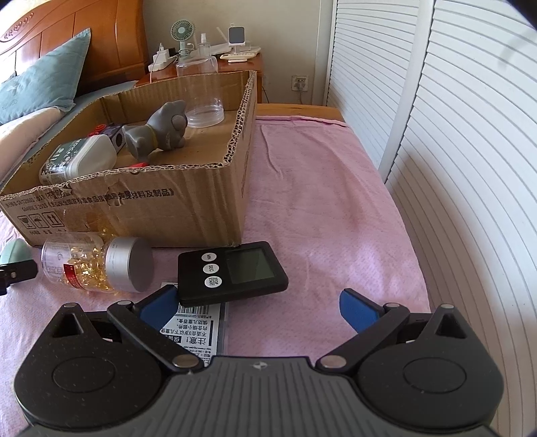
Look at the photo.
(1) After turning the image a quarter turn counterclockwise, would the labelled flat packet at pixel <198, 331> sit above or below the capsule bottle at pixel <97, 266>?
Options: above | below
Solution: above
(2) A pointer held at the black digital timer should indicate the capsule bottle at pixel <97, 266>. Which way in the image does it aim horizontally, right or left?
Options: right | left
Solution: left
